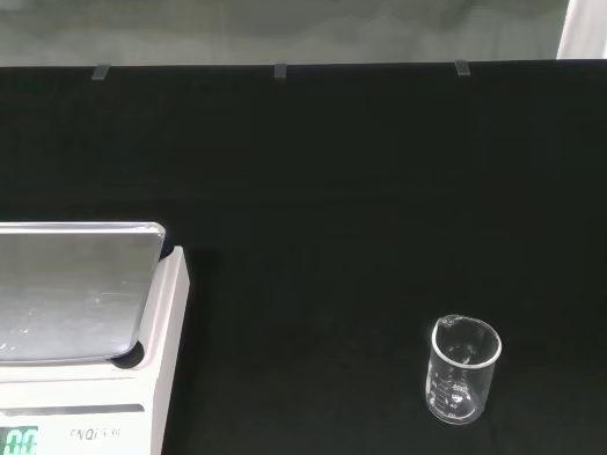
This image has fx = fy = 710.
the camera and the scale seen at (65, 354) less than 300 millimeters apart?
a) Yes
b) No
b)

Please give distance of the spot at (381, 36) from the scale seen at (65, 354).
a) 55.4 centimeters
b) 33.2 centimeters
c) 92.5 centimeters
c)

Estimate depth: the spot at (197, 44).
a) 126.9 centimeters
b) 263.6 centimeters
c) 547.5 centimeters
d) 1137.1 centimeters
a)

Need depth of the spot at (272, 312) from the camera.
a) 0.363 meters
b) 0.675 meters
b)

